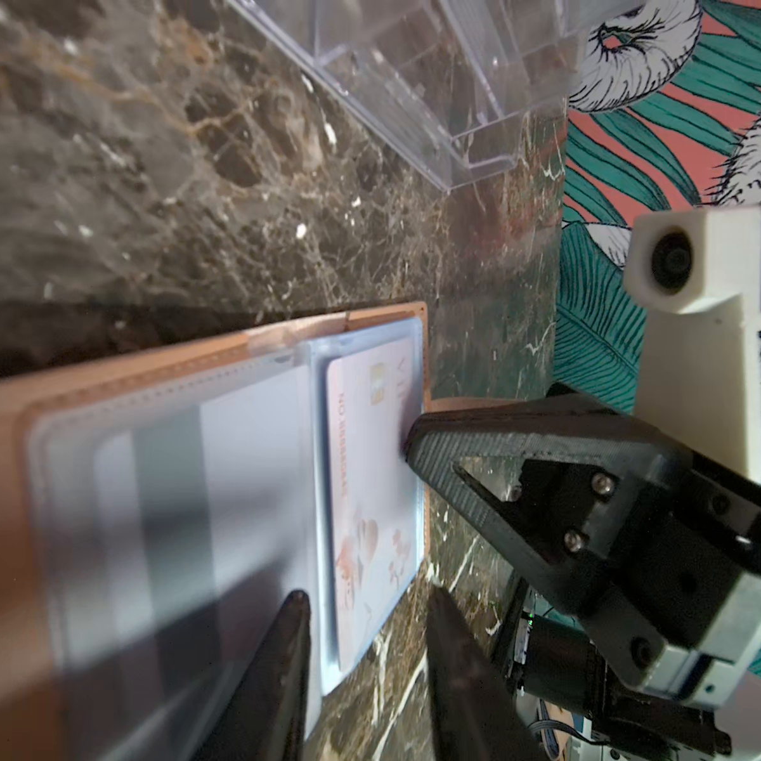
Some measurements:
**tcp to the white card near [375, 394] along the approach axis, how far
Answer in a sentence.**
The gripper's remaining advance to be level with the white card near [375, 394] is 2.1 in.

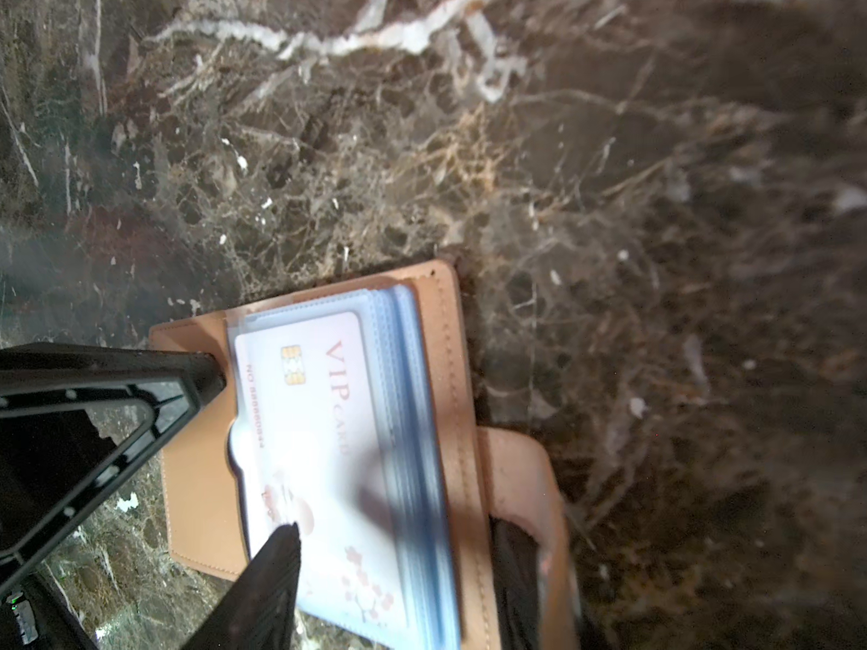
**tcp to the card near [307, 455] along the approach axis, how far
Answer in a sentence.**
The gripper's remaining advance to be level with the card near [307, 455] is 0.9 in.

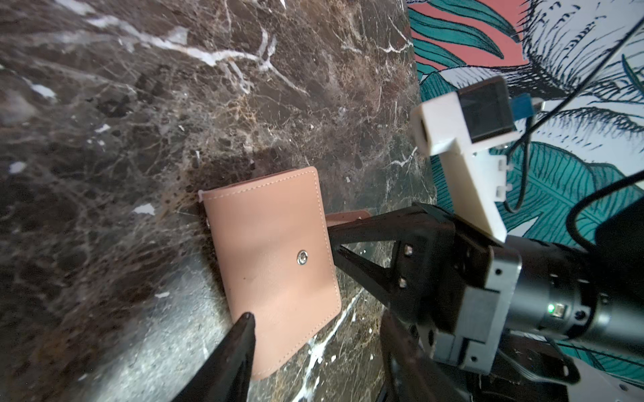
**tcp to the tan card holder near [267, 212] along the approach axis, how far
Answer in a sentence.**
The gripper's remaining advance to be level with the tan card holder near [267, 212] is 2.0 in.

